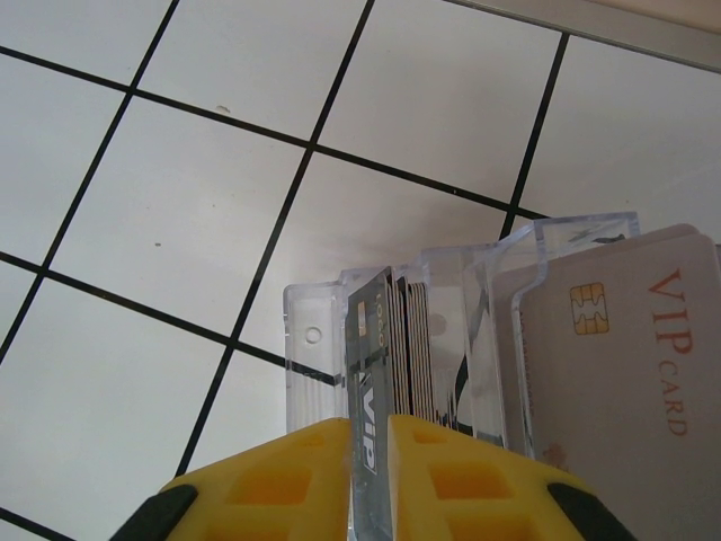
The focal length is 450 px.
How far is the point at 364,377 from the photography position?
13.5cm

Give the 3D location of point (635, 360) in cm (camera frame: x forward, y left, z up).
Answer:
(8.7, -5.5, -1.7)

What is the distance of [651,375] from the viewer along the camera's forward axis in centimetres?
8.5

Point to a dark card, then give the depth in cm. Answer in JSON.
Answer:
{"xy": [368, 395], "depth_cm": 13.1}

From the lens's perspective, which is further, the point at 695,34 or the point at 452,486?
the point at 695,34

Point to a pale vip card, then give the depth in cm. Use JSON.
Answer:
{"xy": [631, 372], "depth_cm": 8.8}

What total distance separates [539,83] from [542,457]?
7.14 inches

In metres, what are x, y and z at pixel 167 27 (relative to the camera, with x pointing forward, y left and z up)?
(0.232, 0.101, 0.130)

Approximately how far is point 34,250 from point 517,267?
0.22 meters

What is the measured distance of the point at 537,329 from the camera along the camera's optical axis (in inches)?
4.21

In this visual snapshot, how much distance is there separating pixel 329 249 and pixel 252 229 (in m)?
0.04

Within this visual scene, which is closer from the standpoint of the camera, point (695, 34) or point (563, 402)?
point (563, 402)

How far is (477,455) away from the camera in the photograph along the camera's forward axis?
0.234ft

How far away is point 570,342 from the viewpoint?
0.10 metres

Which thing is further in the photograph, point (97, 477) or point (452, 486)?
point (97, 477)

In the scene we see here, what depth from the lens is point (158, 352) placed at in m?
0.20

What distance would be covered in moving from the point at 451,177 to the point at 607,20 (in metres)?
0.12

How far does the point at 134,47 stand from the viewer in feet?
0.75

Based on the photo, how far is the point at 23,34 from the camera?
0.23 m
